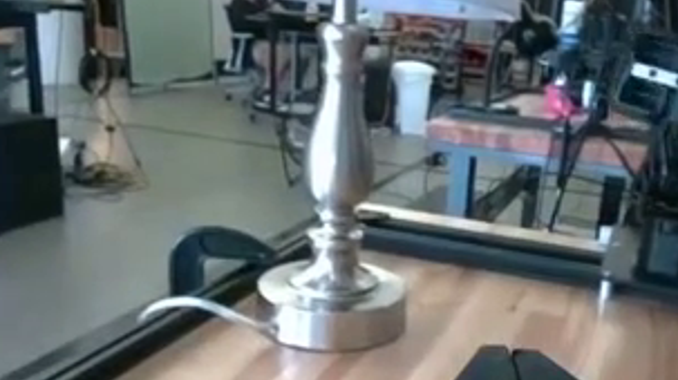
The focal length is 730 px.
So how far is the surface at [92, 39] from the surface at [39, 296]?
Answer: approximately 2.91 m
Depth estimate for the surface at [401, 59], please.
Answer: approximately 5.56 m
the depth at the surface at [99, 271]?
Answer: approximately 3.28 m
Farther one, the surface at [157, 117] or the surface at [39, 296]?
Answer: the surface at [157, 117]
What is the depth value of the surface at [77, 251]?
Answer: approximately 3.53 m
